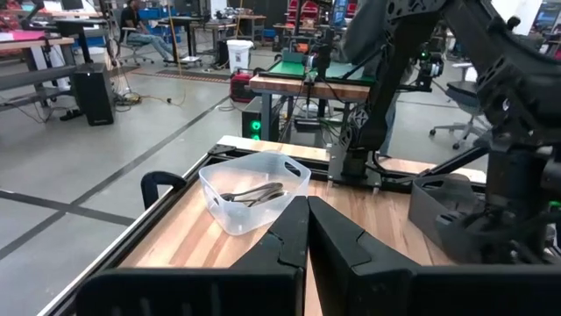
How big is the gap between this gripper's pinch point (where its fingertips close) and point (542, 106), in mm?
301

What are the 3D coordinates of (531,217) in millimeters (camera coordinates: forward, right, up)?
(286, 254, -58)

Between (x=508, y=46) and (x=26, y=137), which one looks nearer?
(x=508, y=46)

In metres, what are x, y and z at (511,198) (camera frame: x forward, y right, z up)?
(0.291, 0.237, -0.040)

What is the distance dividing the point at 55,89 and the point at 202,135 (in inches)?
76.34

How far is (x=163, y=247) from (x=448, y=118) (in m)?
3.97

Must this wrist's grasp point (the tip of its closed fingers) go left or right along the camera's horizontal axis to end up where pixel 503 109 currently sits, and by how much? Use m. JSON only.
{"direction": "right", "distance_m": 0.223}

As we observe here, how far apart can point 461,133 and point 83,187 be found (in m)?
3.77

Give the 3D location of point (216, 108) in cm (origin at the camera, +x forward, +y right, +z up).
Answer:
(378.9, -87.2, 69.0)

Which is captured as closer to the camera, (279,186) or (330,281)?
(330,281)

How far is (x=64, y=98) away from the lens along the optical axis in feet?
11.73

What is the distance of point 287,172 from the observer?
2.154 feet

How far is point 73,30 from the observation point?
3.39 m

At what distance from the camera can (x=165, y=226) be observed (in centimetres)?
53.1

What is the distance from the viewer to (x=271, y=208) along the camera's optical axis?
1.784ft

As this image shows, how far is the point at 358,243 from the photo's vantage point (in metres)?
0.07

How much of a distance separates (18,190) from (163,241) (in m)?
2.32

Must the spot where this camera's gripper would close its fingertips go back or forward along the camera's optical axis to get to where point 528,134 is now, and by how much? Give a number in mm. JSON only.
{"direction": "forward", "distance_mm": 167}

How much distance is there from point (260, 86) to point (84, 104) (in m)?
2.40

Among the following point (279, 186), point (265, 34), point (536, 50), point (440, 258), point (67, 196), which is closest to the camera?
point (536, 50)

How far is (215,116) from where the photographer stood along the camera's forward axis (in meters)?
3.56

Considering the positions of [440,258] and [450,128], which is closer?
[440,258]

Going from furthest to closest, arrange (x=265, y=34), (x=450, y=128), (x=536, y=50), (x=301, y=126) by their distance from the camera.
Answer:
(x=265, y=34)
(x=450, y=128)
(x=301, y=126)
(x=536, y=50)

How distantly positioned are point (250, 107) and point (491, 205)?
2.14 meters

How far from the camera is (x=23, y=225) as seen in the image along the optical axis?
68.85 inches

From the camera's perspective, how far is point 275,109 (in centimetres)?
209.6

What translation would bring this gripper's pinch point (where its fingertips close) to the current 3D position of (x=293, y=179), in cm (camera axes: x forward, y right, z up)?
(53.1, 1.4, -2.4)
